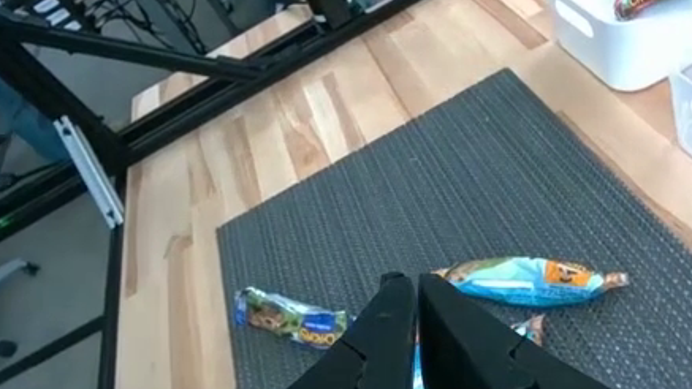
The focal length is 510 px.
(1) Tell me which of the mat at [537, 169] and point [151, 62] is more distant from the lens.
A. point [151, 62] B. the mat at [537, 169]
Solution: A
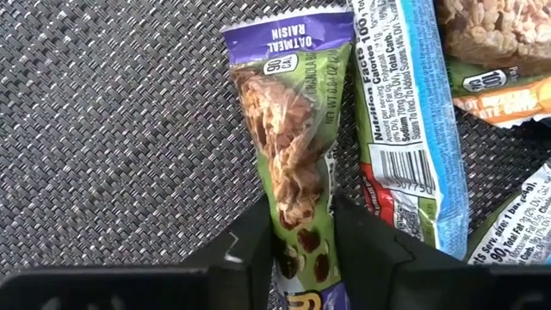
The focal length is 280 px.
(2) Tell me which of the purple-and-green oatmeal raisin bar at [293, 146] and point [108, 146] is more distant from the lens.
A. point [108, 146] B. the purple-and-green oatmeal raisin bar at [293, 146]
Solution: A
